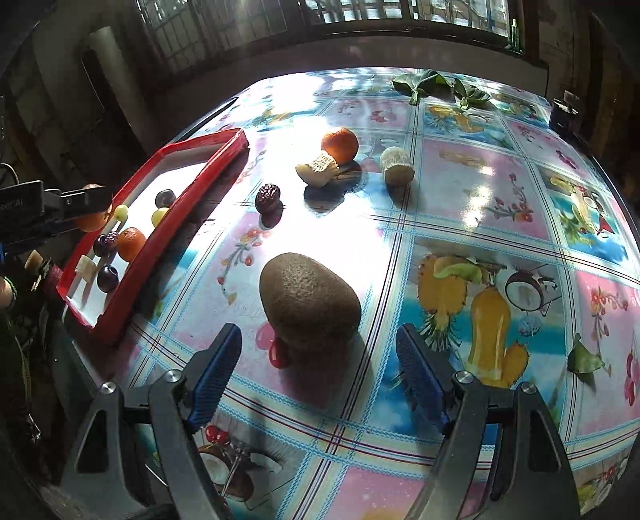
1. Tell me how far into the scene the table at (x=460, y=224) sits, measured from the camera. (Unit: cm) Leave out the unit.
16.2
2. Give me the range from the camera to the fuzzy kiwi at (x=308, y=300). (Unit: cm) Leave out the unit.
10.9
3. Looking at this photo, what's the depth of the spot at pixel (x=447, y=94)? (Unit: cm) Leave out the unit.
33.3
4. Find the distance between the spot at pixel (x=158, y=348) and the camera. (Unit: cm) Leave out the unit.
14.9
